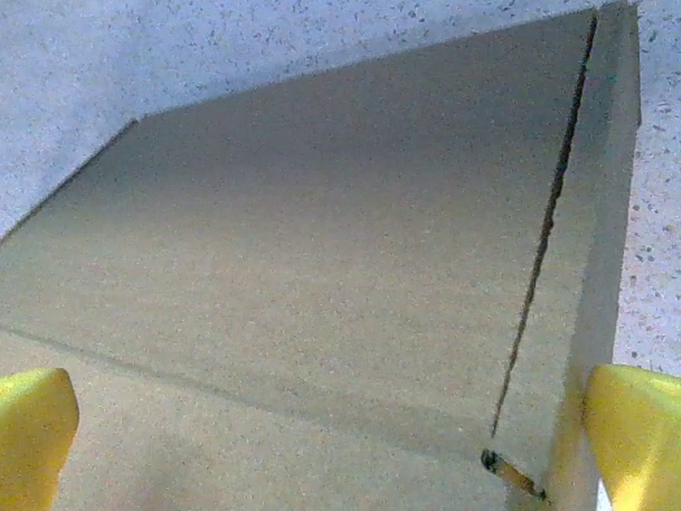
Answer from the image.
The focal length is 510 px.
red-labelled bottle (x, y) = red-labelled bottle not found
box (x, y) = (317, 264)
